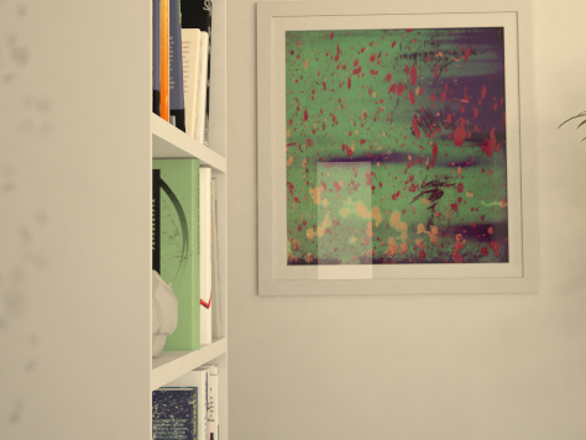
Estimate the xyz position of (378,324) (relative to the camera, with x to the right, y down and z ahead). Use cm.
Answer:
(25, 31, 322)

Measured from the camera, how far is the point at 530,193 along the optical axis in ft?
10.4

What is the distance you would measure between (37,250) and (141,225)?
5.8 inches

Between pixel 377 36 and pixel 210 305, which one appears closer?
pixel 210 305

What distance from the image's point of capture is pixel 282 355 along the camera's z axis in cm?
324

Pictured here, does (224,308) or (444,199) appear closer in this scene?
(224,308)

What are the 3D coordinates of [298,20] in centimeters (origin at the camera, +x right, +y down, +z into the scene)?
(2, -60, 326)

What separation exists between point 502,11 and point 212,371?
161cm

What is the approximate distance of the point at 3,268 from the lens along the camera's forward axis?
1532 millimetres

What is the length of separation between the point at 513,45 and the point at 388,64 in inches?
14.7

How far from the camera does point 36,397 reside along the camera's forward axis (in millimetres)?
1520

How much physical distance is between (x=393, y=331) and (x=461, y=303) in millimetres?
216

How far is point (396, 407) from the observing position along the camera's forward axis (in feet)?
10.5

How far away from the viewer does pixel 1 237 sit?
153 centimetres

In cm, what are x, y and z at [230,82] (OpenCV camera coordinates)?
(-19, -41, 329)

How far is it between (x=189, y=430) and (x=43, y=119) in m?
0.66

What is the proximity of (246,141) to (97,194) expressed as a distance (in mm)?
1768

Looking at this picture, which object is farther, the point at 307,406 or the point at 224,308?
the point at 307,406

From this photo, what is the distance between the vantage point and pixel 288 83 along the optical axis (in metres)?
3.26

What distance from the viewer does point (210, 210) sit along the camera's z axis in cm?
203

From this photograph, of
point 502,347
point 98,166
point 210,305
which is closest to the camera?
point 98,166

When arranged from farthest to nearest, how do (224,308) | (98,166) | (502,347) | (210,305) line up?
(502,347) → (224,308) → (210,305) → (98,166)

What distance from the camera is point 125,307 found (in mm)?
1514
